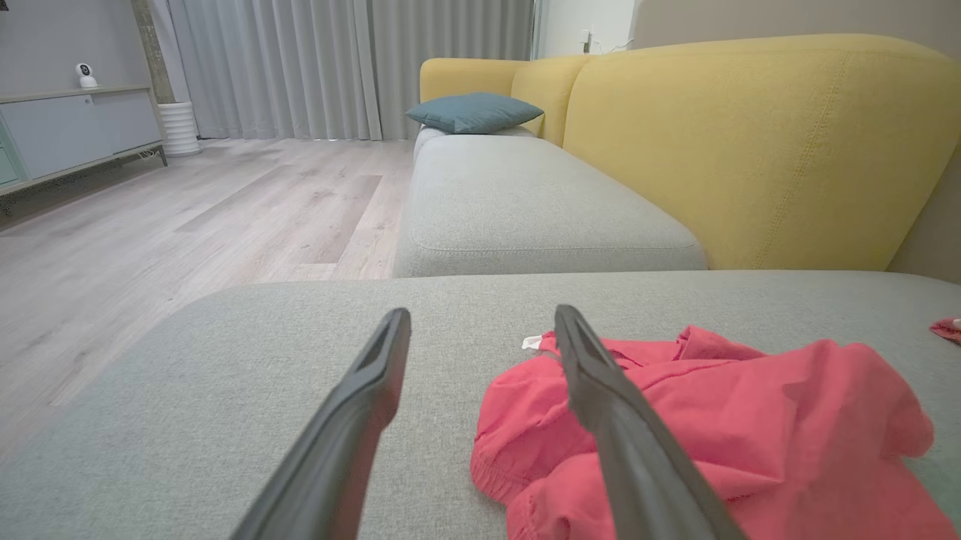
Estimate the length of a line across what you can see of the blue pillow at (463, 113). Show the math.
Actual size ~ 66.0 cm
Endpoints: (405, 113), (543, 113)
Apparent size = 543 - 405 = 138 px
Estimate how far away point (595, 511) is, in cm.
12.5
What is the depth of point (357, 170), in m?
2.402
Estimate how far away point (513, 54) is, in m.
3.294
